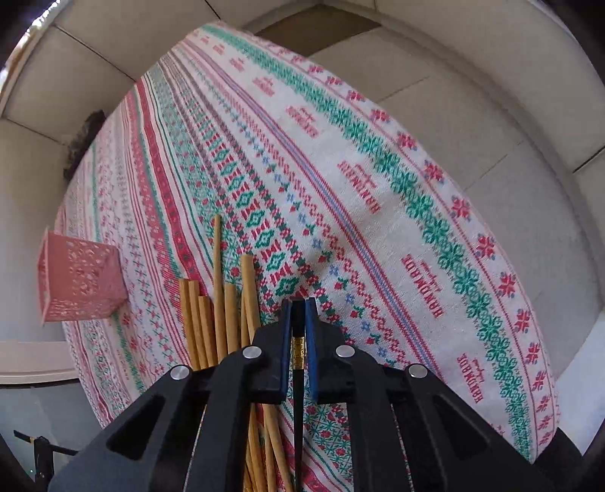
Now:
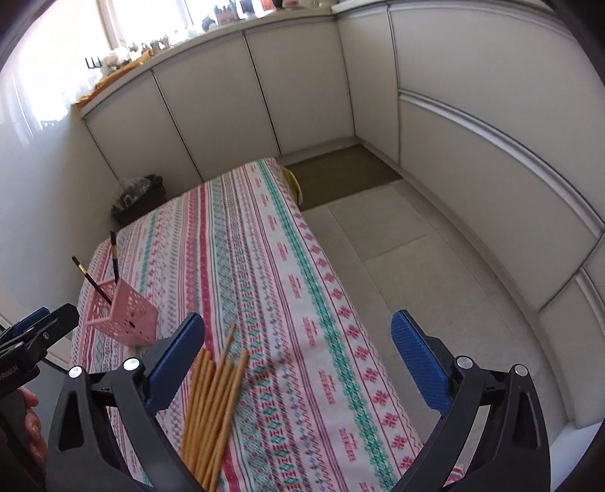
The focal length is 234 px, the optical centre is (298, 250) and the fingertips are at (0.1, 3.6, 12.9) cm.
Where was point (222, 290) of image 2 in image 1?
[187, 173]
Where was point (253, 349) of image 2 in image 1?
[264, 250]
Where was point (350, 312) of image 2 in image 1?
[413, 140]
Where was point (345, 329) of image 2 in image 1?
[422, 169]
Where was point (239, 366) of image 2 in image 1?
[246, 289]
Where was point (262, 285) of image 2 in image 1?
[246, 140]
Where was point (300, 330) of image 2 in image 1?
[341, 186]
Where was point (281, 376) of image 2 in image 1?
[332, 288]
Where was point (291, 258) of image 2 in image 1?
[281, 89]
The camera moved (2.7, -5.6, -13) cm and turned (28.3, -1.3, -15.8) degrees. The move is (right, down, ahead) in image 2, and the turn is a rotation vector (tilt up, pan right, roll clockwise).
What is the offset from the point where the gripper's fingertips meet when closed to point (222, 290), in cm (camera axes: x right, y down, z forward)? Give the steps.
In image 1: (187, 173)
Lens distortion: too large to triangulate
Depth by eye ≈ 33.8 cm
Right of the camera ≈ -11.4 cm
Down from the camera ≈ 5.9 cm
Offset = (right, down, depth) − fingertips = (-11.4, 5.9, 33.8) − (0.1, 3.6, 12.9) = (-11.5, 2.3, 20.9) cm
Is that point where the fingertips would close? no
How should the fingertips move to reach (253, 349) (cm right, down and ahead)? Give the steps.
In image 1: (264, 250)
Lens distortion: too large to triangulate
Depth by eye ≈ 26.4 cm
Right of the camera ≈ -5.4 cm
Down from the camera ≈ 12.0 cm
Offset = (right, down, depth) − fingertips = (-5.4, 12.0, 26.4) − (0.1, 3.6, 12.9) = (-5.5, 8.4, 13.5) cm
Is that point where the fingertips would close? no
